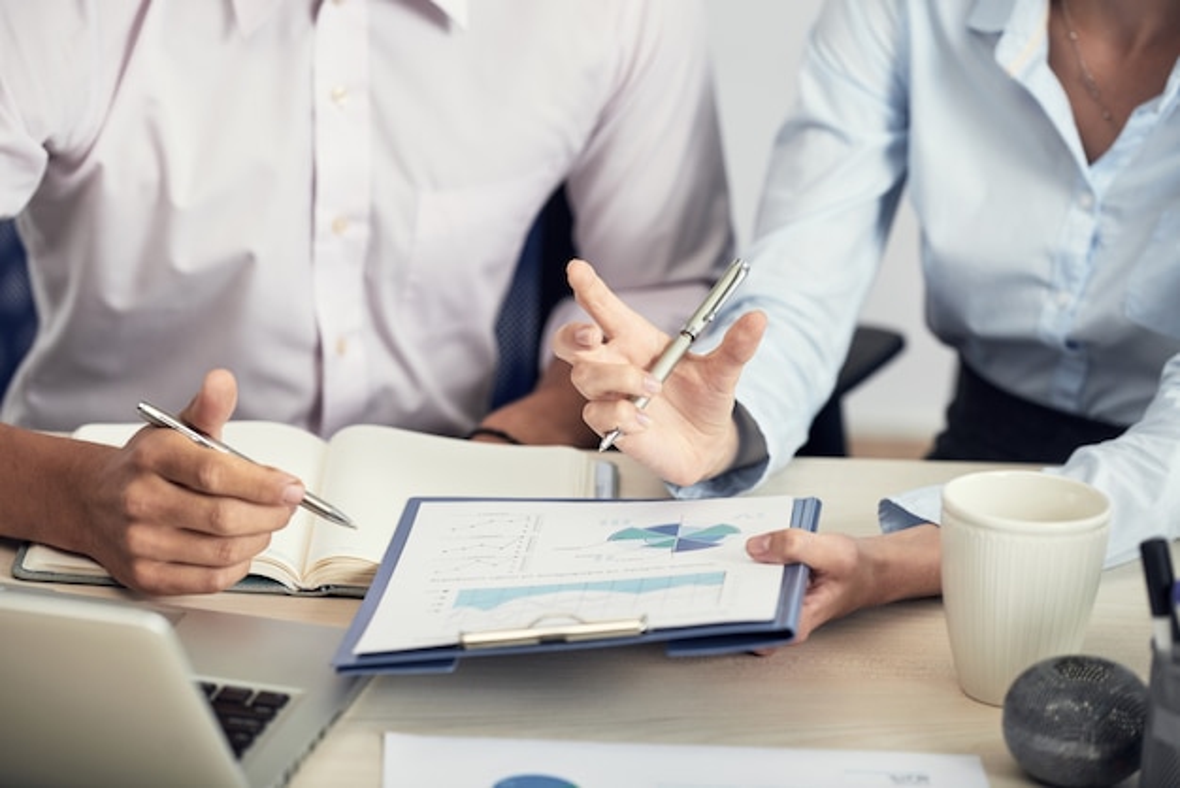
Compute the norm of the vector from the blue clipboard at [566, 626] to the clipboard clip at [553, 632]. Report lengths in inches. ~0.4in
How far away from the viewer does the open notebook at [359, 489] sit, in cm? The depth is 133.4cm.
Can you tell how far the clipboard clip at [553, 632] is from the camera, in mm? Maybe 1127mm.
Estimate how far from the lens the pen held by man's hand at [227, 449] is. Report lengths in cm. About 125.5cm.
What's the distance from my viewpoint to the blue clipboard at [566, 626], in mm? The camera is 1134mm from the blue clipboard at [566, 626].
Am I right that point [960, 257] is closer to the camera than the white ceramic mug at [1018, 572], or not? no
